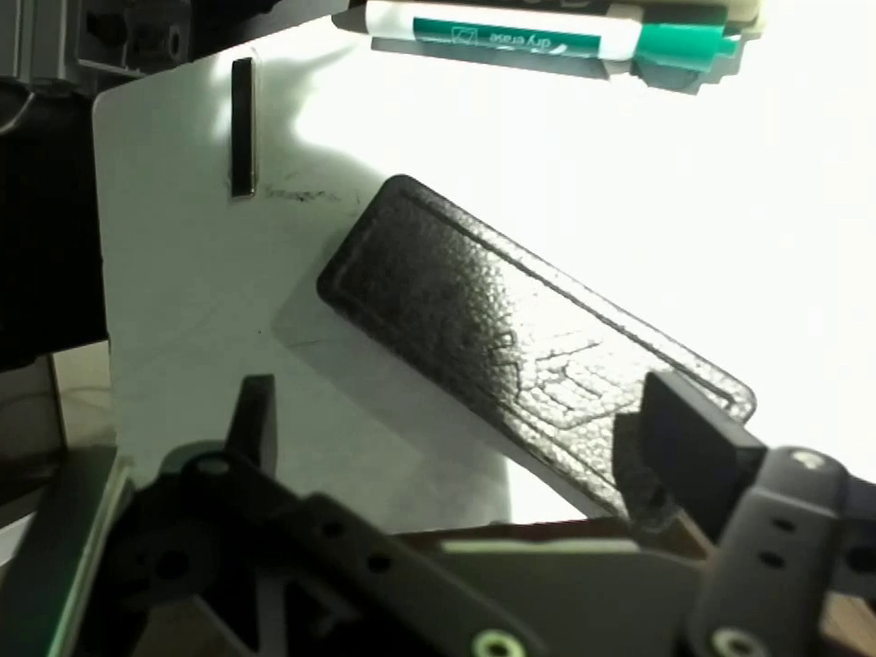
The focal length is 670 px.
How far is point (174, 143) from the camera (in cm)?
27.7
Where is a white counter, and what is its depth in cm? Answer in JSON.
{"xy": [177, 274], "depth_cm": 27.4}
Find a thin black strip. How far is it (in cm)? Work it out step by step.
Location: (243, 127)
Opposite edges: (242, 58), (242, 196)
Span in the image = 196 - 58 = 138 px
True span ≈ 5.6 cm
Depth = focal length × true span / span in the image = 670 × 5.6 / 138 = 27.2 cm
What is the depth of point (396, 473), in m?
0.23
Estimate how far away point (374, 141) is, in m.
0.25
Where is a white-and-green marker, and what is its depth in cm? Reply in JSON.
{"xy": [524, 36], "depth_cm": 22.5}
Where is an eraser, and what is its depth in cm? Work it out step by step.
Location: (433, 291)
Opposite edges: (484, 420), (578, 283)
Span in the image = √((578 - 484)² + (420 - 283)²) = 166 px
True span ≈ 5.0 cm
Depth = focal length × true span / span in the image = 670 × 5.0 / 166 = 20.2 cm
